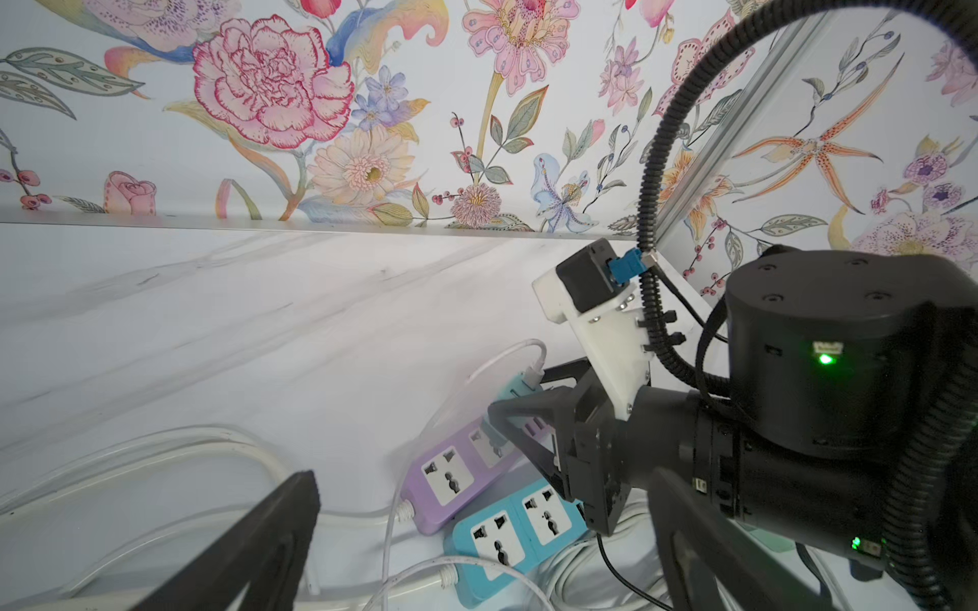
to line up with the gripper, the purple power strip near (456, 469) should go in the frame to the right.
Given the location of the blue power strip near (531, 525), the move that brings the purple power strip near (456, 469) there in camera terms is 0.060m to the right, 0.032m down and 0.018m back.
